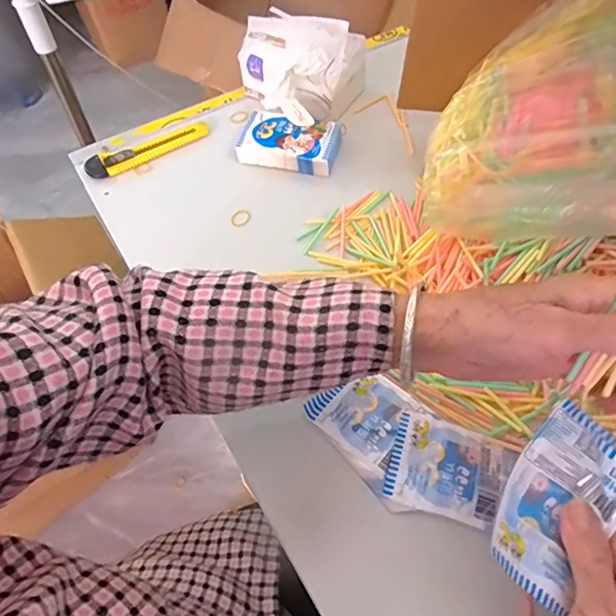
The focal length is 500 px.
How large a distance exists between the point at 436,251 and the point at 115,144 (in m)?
0.390

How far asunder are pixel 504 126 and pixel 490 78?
0.048 metres

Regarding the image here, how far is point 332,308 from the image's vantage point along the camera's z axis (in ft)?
0.954

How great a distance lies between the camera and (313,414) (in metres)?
0.395

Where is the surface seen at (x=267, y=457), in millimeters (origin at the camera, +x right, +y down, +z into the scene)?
(-33, 120, 403)

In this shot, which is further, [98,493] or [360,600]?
[98,493]

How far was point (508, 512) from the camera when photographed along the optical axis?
0.275m

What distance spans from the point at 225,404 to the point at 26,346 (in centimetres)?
12.3

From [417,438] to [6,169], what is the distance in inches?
67.82

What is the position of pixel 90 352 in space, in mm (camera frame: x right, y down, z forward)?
(-120, 25, 277)

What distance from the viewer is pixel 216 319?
11.89 inches

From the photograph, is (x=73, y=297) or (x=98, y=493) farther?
(x=98, y=493)

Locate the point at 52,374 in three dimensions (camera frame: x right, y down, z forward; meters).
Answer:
(-0.127, 0.033, 0.250)

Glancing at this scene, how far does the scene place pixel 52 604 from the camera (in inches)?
8.95

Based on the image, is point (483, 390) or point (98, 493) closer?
point (483, 390)

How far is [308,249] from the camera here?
1.640 feet

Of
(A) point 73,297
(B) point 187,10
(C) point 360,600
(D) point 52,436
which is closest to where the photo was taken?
(D) point 52,436

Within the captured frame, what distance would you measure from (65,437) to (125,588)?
3.74 inches

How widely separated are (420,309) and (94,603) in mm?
232

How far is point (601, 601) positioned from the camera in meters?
0.242

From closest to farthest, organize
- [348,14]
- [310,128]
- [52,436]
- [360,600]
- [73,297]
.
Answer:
[52,436], [73,297], [360,600], [310,128], [348,14]

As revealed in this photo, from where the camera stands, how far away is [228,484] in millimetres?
1004

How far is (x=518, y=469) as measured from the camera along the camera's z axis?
0.288m
